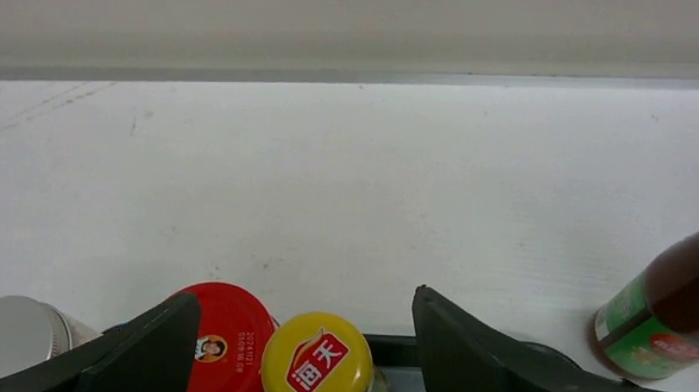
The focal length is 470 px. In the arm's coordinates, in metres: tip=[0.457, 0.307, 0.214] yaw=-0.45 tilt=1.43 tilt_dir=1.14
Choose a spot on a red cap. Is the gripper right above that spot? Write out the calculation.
Red cap: at (220, 353)
Going straight down, the gripper lands at: (309, 312)
Error right in the image: about -0.046 m
Error up in the image: about 0.002 m
Image right, in the arm's axes = (cos(yaw), sin(yaw)) = (cos(-0.45), sin(-0.45)) = (0.900, -0.435)
Image up, in the arm's axes = (-sin(yaw), cos(yaw)) = (0.435, 0.900)
Move = error right * image right + error up * image up = -0.046 * (0.900, -0.435) + 0.002 * (0.435, 0.900) = (-0.041, 0.022) m
Target = tip + move = (0.457, 0.307) + (-0.041, 0.022) = (0.416, 0.329) m
Distance to move = sqrt((-0.041)^2 + 0.022^2) = 0.047 m
Lined up (within 0.02 m)? 0.047 >= 0.02, so no
